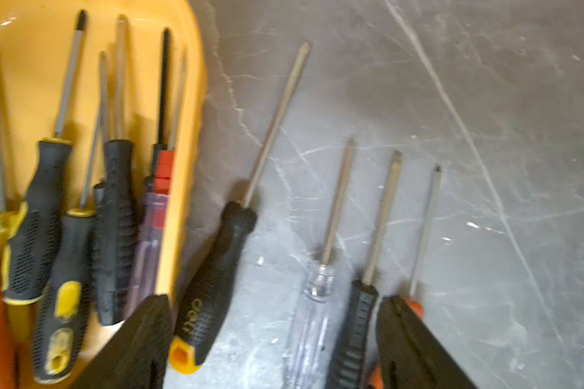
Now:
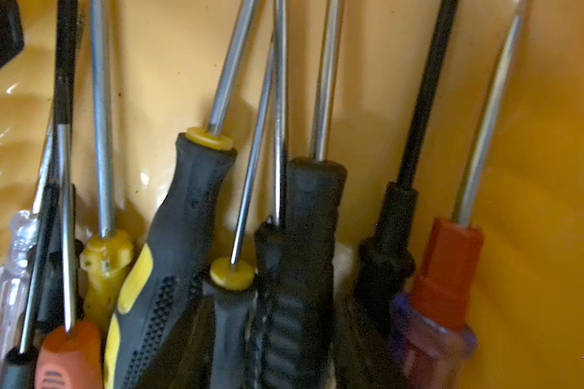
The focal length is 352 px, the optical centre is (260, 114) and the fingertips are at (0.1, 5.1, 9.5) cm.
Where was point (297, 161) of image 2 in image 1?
[109, 141]
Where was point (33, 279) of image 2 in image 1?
out of view
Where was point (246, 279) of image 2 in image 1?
[89, 213]
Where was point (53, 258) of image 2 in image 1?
out of view
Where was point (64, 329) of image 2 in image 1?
out of view
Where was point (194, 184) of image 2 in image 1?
[47, 162]
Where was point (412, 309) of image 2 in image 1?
[152, 192]
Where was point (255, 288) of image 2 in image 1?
[89, 214]
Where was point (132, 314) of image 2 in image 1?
[16, 236]
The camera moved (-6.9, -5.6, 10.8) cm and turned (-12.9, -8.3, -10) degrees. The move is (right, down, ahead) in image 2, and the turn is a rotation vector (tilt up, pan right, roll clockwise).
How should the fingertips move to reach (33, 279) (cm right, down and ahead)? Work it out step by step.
In image 1: out of view, so can't triangulate
Estimated depth ≈ 10.9 cm
Right of the camera ≈ -7.1 cm
Down from the camera ≈ 4.8 cm
Offset = (right, down, depth) - fingertips = (-7.1, 4.8, 10.9) - (0.1, 5.1, 9.5) = (-7.2, -0.3, 1.4) cm
Would the fingertips close on that exact spot? no
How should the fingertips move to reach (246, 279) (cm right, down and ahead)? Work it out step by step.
In image 1: (89, 213)
Lens distortion: small
Corrected for the turn = (89, 213) rotated by (12.9, 8.3, 10) degrees = (145, 104)
Shift in y = 104 - 279 = -175 px
Pixels from centre = 104 - 114 = -10 px
Depth = (focal length * move down - pixels from centre * move ahead) / shift = (352 * (-5.6) - (-10) * 10.8) / (-175) = (-1971.2 - (-108)) / (-175) = -1863.2 / (-175) = 10.6 cm
Right of the camera ≈ -0.4 cm
Down from the camera ≈ 4.7 cm
Offset = (right, down, depth) - fingertips = (-0.4, 4.7, 10.6) - (0.1, 5.1, 9.5) = (-0.5, -0.4, 1.1) cm
Would the fingertips close on that exact spot? maybe
